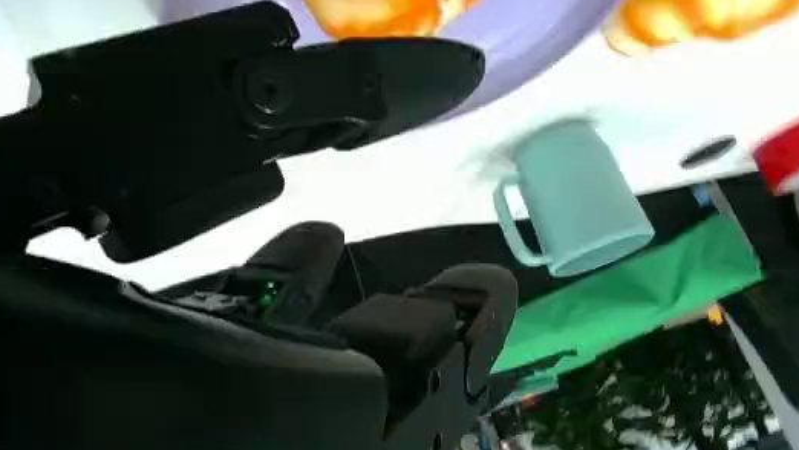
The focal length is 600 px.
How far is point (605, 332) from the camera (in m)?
1.007
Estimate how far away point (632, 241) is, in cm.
44.2
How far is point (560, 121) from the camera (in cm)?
44.4
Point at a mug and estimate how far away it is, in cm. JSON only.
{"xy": [588, 219], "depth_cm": 42.2}
